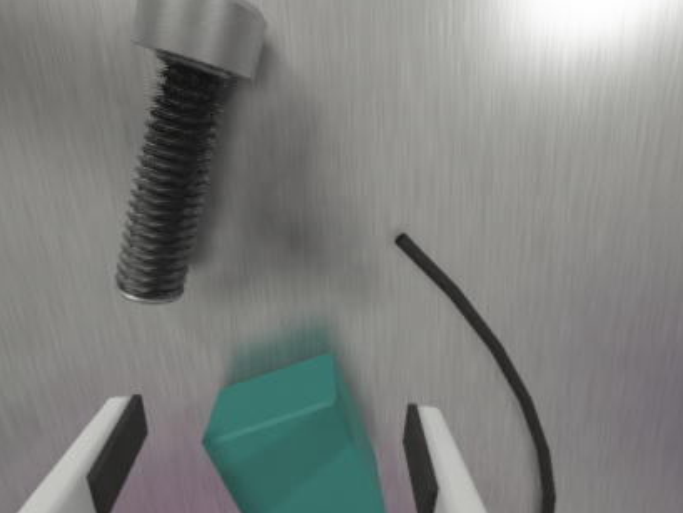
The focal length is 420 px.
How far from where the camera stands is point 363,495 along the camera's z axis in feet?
0.447

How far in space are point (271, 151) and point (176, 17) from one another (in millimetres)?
47

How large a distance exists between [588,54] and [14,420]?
23.0cm

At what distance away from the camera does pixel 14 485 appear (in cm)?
16.1

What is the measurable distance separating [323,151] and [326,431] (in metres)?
0.085

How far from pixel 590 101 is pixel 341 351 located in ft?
0.369

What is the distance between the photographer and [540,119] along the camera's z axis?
0.130m

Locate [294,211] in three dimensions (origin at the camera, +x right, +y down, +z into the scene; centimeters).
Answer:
(-1.5, -1.5, 13.4)

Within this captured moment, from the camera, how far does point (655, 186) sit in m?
0.139

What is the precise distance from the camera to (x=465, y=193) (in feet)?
0.446

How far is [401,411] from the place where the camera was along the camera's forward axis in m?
0.161

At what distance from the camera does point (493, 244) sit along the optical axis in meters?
0.142

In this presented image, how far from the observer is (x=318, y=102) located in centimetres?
12.4

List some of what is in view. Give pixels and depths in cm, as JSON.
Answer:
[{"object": "block", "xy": [294, 453], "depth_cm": 13.0}, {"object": "bolt", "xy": [182, 122], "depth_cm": 10.3}]

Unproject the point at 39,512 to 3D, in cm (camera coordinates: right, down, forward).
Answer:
(-5.3, 4.5, 7.3)
